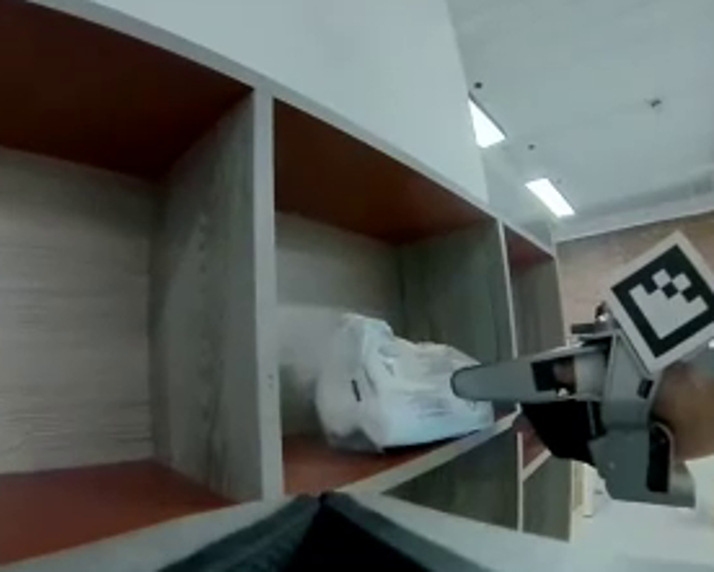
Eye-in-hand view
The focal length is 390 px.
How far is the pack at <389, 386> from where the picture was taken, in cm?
25.2 centimetres
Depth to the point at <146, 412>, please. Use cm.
22.9 centimetres
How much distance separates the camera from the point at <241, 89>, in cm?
18.3 centimetres
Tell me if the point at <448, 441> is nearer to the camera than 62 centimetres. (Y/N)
Y
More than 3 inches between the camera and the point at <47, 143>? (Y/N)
Y
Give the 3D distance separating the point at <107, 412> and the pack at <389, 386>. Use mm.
184 millimetres
